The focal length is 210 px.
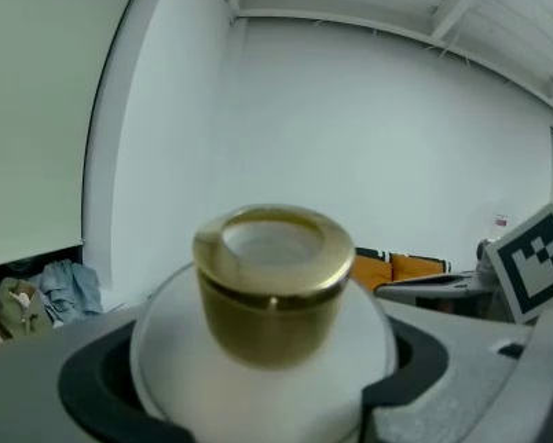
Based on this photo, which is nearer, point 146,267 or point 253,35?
point 146,267

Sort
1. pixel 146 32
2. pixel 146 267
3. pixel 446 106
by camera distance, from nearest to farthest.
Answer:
pixel 146 32 < pixel 146 267 < pixel 446 106

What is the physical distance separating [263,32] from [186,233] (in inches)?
81.40

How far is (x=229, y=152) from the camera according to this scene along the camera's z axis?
177.9 centimetres

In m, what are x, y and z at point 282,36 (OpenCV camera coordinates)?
(0.092, -1.785, 1.565)

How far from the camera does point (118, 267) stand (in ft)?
3.016

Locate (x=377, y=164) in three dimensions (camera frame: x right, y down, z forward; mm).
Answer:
(903, -490, 1713)

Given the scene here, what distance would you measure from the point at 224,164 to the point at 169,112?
76.9cm

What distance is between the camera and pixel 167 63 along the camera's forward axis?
899mm

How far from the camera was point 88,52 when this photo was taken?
562mm

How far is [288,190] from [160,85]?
126.3 cm

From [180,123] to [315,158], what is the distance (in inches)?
44.41

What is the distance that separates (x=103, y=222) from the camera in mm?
833

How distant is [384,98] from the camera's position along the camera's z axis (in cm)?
160.4

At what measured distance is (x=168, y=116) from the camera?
3.501ft

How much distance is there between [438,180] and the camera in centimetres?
168.3

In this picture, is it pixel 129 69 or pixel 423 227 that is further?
pixel 423 227
